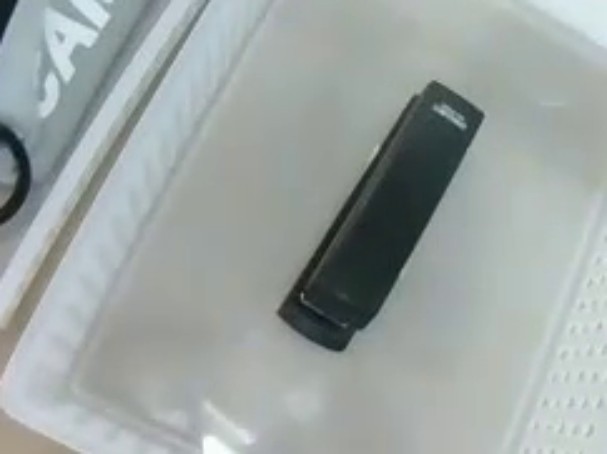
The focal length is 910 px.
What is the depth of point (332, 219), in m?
0.397
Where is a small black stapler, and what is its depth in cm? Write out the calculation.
Position in the image: (382, 214)
Endpoints: (310, 340), (460, 97)
Apparent size = sqrt((460 - 310)**2 + (340 - 97)**2) = 286 px
True size ~ 12.0 cm
Distance = focal length * true size / apparent size = 910 * 12.0 / 286 = 38.2 cm
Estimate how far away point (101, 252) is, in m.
0.330
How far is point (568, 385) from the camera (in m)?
0.382
